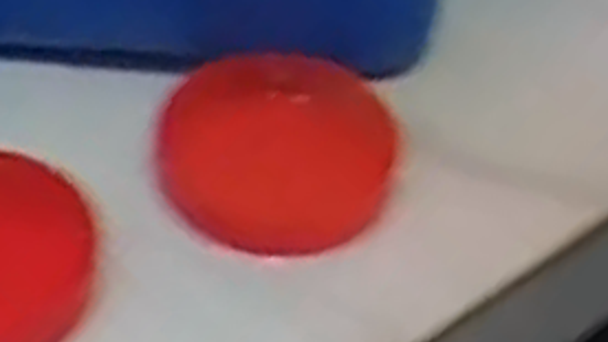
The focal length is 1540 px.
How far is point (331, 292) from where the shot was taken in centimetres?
72.5

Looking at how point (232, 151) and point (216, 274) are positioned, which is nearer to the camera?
point (216, 274)

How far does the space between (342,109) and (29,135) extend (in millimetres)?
176

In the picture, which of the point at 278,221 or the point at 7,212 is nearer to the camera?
the point at 7,212

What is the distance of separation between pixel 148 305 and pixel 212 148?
0.173m

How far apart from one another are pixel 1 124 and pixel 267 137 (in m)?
0.148

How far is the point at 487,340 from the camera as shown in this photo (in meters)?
1.341

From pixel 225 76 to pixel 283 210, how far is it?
8.9 cm

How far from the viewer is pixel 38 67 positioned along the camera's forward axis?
2.738 feet

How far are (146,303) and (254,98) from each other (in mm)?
162

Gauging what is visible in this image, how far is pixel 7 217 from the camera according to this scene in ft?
2.312

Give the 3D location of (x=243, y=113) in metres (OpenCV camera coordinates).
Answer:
(-0.033, -0.032, 0.849)

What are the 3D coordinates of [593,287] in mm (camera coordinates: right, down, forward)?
(246, 99, 1317)

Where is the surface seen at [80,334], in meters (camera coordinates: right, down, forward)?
(-0.105, 0.076, 0.726)

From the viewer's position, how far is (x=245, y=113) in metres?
0.848

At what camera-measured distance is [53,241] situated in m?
0.710

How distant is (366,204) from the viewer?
33.49 inches

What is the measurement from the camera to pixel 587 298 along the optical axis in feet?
4.319

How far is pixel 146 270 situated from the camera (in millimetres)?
717

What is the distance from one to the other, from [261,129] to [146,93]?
0.068 meters

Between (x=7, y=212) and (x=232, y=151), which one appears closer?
(x=7, y=212)
